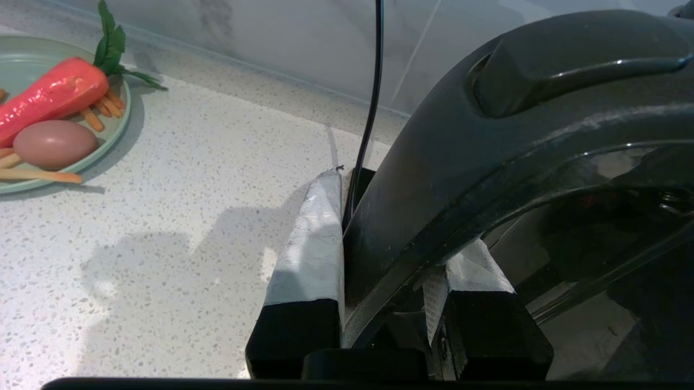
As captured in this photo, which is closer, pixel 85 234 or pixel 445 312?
pixel 445 312

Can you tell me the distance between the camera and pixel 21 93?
1.059ft

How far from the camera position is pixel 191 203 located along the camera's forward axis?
35.2 cm

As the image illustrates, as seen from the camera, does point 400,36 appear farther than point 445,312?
Yes

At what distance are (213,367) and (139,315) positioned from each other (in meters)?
0.074

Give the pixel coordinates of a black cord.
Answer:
(372, 103)

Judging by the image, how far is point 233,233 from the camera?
0.347 m

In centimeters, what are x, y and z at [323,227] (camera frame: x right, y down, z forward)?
(-0.6, 0.8, 10.5)

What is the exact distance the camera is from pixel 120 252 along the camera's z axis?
308 mm

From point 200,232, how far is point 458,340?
30.8 cm

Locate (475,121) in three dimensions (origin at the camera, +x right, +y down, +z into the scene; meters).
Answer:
(0.030, -0.018, 0.080)

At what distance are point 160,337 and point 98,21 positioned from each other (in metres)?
0.351

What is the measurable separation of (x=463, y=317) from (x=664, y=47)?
0.229 ft

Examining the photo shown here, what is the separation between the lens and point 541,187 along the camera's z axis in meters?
0.071

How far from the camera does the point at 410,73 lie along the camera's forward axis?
0.395 m

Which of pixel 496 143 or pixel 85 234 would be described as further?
pixel 85 234

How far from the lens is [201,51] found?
1.332 ft

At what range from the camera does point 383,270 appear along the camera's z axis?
0.312 feet
